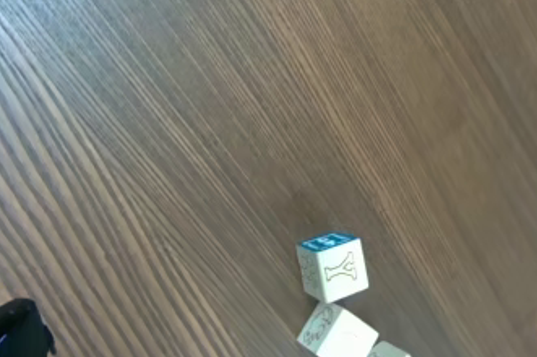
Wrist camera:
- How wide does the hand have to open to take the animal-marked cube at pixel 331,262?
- roughly 1.5 in
